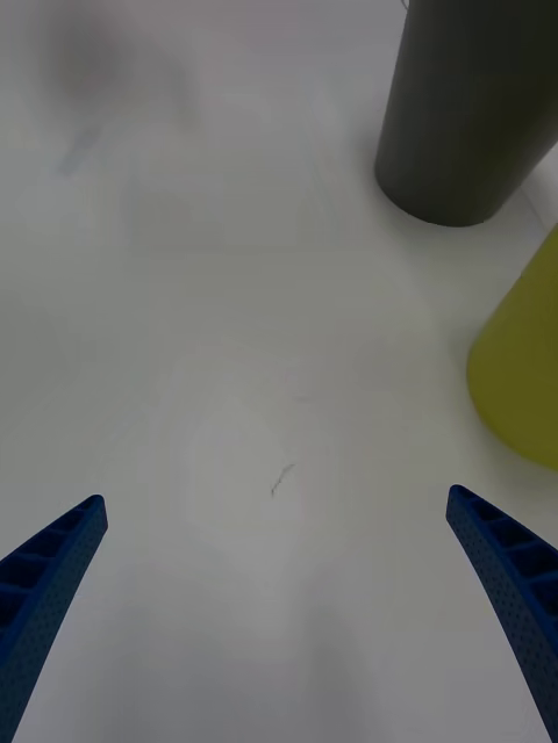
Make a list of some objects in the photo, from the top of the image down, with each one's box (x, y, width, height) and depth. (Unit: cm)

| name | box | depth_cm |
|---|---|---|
| dark gray cup | [375, 0, 183, 226] | 37.1 |
| yellow cup | [467, 225, 91, 245] | 33.3 |

